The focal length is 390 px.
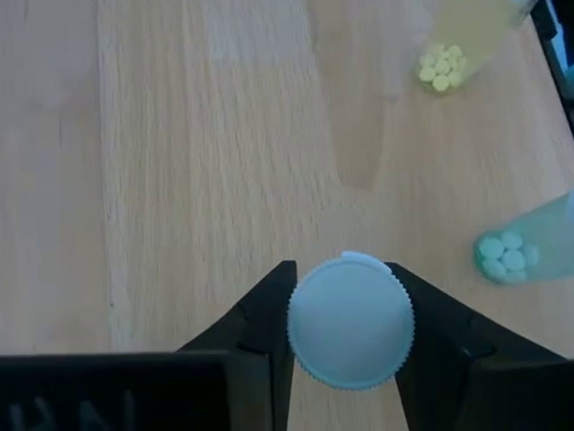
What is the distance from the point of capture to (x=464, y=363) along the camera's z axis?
63 millimetres

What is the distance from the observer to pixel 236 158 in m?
0.16

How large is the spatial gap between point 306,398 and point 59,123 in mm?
186

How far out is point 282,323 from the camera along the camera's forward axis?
7.7cm

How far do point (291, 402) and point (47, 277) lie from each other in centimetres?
13.3

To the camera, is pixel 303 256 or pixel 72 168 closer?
pixel 303 256

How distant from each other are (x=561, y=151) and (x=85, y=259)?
0.22 metres

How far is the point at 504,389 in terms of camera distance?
0.173 feet

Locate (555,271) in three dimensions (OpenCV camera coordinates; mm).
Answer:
(80, 16, 110)

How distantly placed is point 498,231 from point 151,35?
0.546ft

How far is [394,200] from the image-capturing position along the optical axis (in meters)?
0.15

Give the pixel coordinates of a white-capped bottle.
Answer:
(350, 323)

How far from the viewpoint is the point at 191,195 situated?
6.03 inches

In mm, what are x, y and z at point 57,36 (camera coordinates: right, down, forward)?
(-129, -101, 225)

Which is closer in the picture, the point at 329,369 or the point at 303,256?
the point at 329,369

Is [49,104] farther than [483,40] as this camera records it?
Yes

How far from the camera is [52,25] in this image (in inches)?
8.92

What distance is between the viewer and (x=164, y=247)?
148 mm
